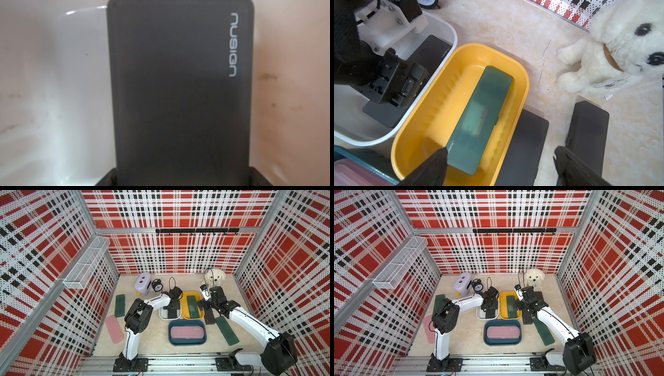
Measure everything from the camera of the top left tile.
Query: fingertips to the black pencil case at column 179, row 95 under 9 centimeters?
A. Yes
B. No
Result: A
